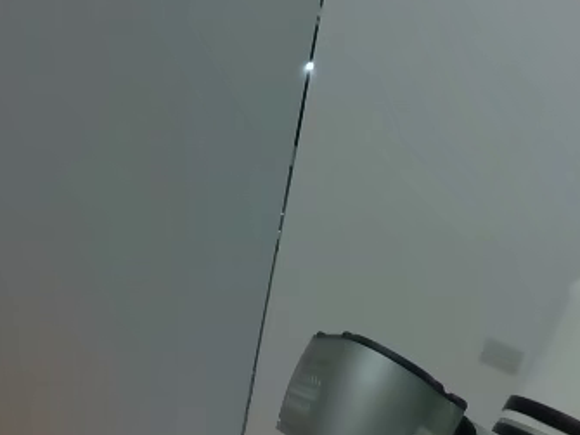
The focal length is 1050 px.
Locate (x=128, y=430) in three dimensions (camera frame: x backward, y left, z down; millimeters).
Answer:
(-702, 108, 142)

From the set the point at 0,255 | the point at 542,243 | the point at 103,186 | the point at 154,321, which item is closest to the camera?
the point at 0,255

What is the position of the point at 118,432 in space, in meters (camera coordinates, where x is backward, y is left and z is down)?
(-0.691, 0.113, 0.141)

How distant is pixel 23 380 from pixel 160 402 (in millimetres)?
159

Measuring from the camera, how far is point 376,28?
88.1 cm

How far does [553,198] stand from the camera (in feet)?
2.654

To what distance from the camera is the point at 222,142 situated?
774 millimetres

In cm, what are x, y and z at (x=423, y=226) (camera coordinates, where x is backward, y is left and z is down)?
(-84.1, -10.6, 0.7)

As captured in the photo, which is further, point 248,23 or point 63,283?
point 248,23

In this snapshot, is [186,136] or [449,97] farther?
[449,97]

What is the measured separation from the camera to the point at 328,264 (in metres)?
0.863

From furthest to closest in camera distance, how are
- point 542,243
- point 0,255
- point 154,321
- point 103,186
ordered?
point 542,243
point 154,321
point 103,186
point 0,255

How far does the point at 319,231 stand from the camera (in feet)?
2.856

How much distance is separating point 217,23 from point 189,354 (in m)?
0.239

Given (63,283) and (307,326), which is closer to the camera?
(63,283)

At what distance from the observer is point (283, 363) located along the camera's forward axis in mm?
862

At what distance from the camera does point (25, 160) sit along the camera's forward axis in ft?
1.881

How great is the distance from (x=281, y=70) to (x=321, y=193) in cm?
10.8

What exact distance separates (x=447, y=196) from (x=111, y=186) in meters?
0.301

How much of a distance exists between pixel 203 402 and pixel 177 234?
0.471 ft

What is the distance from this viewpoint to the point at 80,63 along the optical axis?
23.96 inches

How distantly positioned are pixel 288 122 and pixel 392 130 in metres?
0.085

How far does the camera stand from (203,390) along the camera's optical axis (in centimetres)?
79.1
